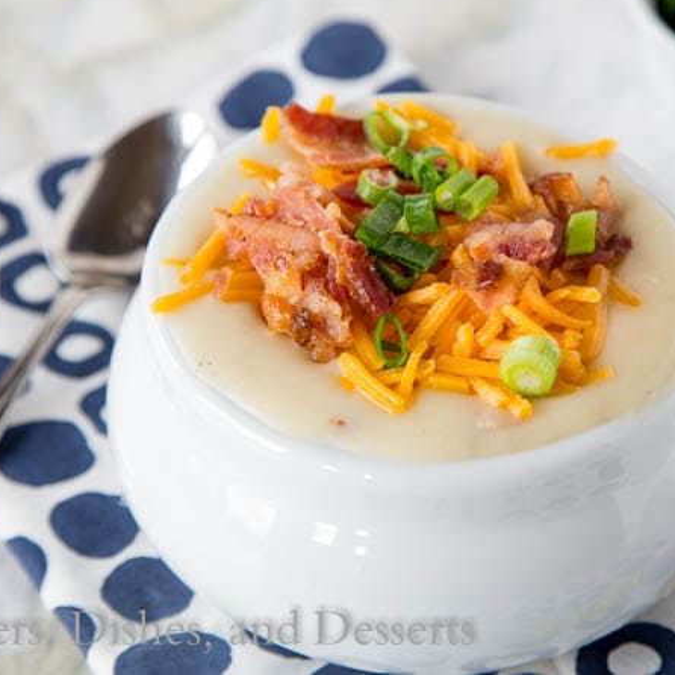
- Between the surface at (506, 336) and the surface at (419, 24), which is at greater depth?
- the surface at (419, 24)
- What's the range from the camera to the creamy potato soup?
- 35.6 centimeters
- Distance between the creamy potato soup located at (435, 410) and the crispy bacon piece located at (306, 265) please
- 3.7 centimeters
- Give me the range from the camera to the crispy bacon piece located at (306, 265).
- 37.1 centimeters
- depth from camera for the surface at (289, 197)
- 38.7 centimeters
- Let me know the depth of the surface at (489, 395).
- 35.5 centimeters
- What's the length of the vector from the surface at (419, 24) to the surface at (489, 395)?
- 25.7 centimeters
